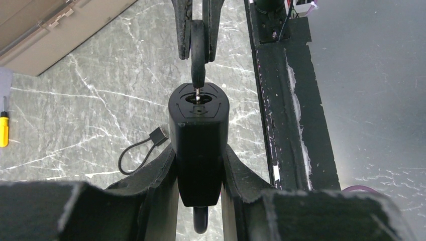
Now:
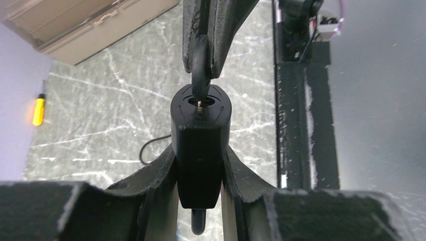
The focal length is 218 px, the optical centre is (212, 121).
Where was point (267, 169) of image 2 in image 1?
[257, 162]
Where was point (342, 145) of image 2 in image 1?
[334, 126]
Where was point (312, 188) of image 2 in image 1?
[308, 178]
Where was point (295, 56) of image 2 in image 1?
[273, 37]
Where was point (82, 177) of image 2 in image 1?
hidden
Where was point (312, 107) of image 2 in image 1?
[296, 89]
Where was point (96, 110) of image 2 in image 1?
[67, 122]
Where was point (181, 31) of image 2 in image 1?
[149, 25]
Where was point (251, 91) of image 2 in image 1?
[231, 80]
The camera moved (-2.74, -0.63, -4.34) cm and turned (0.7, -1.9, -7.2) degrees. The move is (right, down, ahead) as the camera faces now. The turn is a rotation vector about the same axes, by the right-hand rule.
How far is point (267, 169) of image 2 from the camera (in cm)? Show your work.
Match in image 1: (257, 162)
Lens distortion: small
With the camera's turn undone = (257, 162) rotated by (-0.7, 1.9, 7.2) degrees = (259, 171)
Disparity in x = 259 − 267 = -8 px, too small to triangulate
Estimated depth ≈ 48.9 cm
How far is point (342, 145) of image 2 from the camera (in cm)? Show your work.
Match in image 1: (334, 126)
Lens distortion: small
With the camera's turn undone = (334, 126) rotated by (-0.7, 1.9, 7.2) degrees = (342, 145)
Disparity in x = 342 − 342 = 0 px, too small to triangulate
Estimated depth ≈ 46.7 cm
